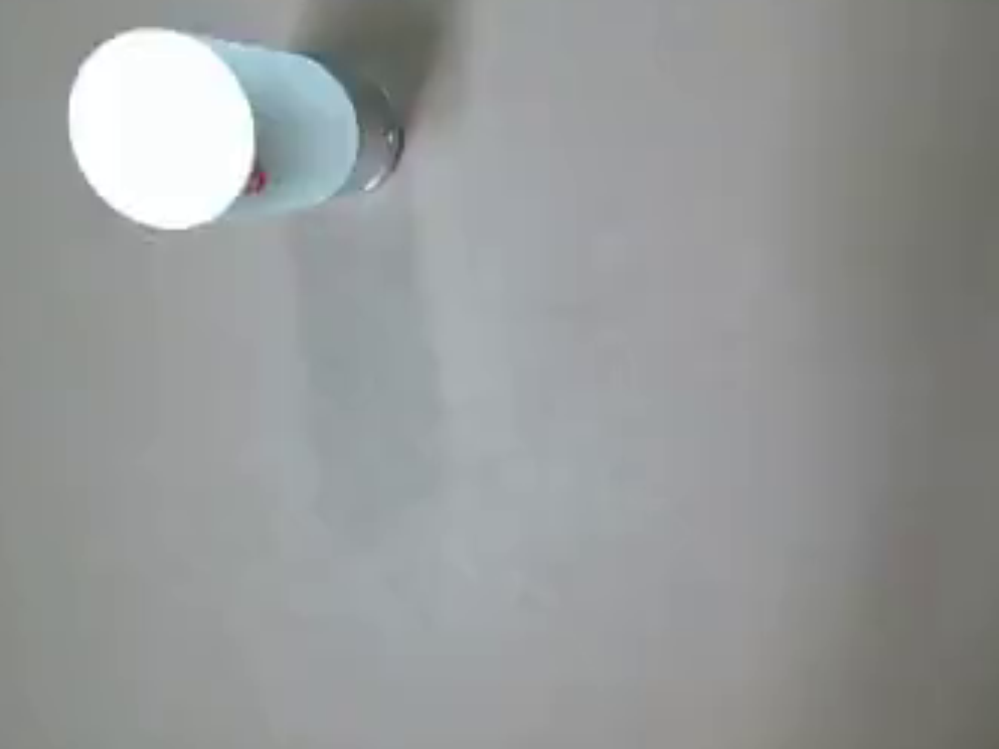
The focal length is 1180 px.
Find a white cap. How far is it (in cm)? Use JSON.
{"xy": [158, 110], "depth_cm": 35.8}
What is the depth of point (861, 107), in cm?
51.6
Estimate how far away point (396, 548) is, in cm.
58.8
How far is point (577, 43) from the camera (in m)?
0.513
